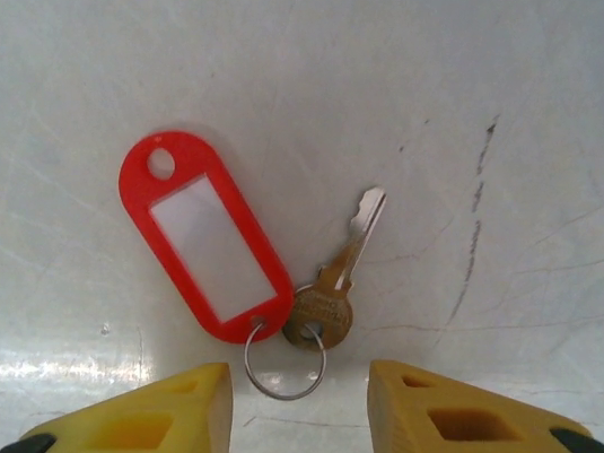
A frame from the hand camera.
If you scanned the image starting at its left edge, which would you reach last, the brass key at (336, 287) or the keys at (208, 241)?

The brass key

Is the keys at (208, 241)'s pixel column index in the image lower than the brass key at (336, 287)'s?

Yes

